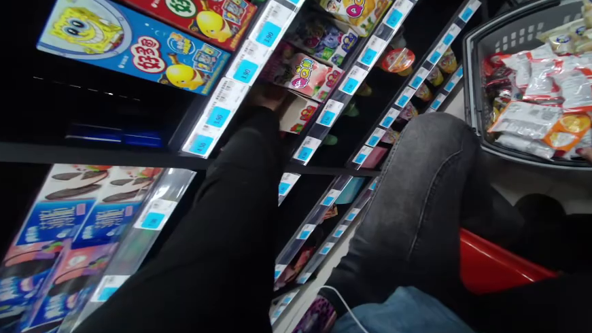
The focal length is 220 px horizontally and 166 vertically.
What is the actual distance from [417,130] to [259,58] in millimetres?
289

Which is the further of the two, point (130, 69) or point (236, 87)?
point (236, 87)

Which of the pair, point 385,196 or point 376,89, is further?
point 376,89

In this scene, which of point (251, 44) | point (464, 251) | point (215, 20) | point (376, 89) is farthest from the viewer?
point (376, 89)

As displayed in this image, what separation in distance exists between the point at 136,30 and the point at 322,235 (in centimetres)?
102.4

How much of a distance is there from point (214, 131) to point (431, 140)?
0.349 metres

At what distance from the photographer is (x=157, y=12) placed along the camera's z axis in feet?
0.858

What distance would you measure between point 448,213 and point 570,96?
36.7 cm

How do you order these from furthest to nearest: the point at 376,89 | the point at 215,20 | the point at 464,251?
the point at 376,89
the point at 464,251
the point at 215,20

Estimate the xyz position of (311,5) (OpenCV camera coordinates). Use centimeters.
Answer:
(2.5, -43.4, 38.8)

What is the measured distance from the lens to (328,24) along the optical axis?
407 mm

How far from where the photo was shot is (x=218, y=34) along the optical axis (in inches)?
11.71

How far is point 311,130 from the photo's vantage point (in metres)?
0.511

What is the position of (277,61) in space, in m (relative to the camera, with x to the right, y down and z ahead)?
(-0.041, -0.290, 0.440)

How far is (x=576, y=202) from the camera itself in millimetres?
506

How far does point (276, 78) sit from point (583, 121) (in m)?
0.600

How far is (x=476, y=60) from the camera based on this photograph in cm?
38.9

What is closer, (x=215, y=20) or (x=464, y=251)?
(x=215, y=20)

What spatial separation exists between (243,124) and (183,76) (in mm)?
143

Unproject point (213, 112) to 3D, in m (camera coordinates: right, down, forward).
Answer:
(-0.125, -0.115, 0.374)

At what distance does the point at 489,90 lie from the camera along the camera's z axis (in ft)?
1.538

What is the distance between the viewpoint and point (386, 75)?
573 mm

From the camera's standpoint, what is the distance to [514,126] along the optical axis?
1.072 ft
